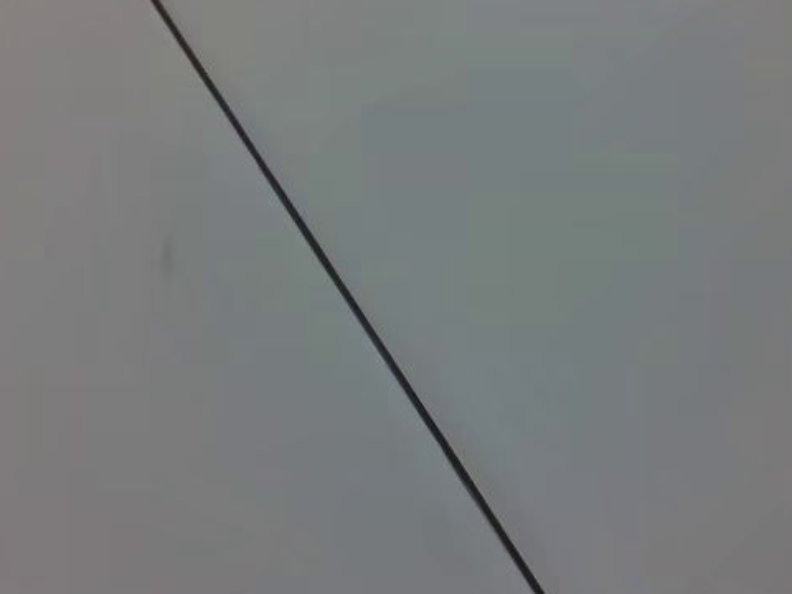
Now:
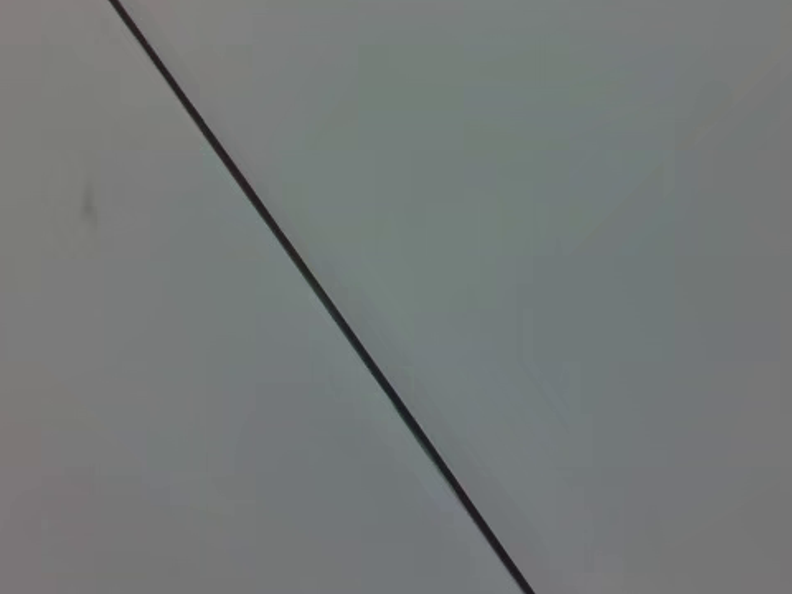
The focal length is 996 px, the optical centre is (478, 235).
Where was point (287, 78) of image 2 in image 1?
[357, 144]
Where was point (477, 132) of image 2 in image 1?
[533, 200]
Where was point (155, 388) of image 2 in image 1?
[227, 431]
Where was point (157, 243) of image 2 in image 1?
[232, 295]
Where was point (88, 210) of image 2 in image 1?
[170, 262]
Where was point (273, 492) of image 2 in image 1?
[333, 534]
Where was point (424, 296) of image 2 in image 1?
[479, 353]
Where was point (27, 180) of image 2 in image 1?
[115, 233]
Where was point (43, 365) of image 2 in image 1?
[124, 406]
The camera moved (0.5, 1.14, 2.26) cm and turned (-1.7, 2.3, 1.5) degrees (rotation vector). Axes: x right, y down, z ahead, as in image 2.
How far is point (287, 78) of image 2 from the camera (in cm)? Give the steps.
Same point in image 1: (357, 144)
Lens distortion: small
With the camera's turn undone = (357, 144) rotated by (1.7, -2.3, -1.5) degrees = (313, 117)
Disparity in y = 117 - 78 = 39 px
Pixels from centre = 117 - 235 = -118 px
Depth = (focal length · move down - pixels from centre · move ahead) / disparity = (996 · 1.14 - (-118) · 2.26) / 39 = (1135.44 - (-266.68)) / 39 = 1402.12 / 39 = 36.0 cm
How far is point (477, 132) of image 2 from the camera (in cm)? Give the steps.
Same point in image 1: (533, 200)
Lens distortion: small
With the camera's turn undone = (533, 200) rotated by (1.7, -2.3, -1.5) degrees = (492, 170)
Disparity in y = 170 - 132 = 38 px
Pixels from centre = 170 - 235 = -65 px
Depth = (focal length · move down - pixels from centre · move ahead) / disparity = (996 · 1.14 - (-65) · 2.26) / 38 = (1135.44 - (-146.9)) / 38 = 1282.34 / 38 = 33.7 cm
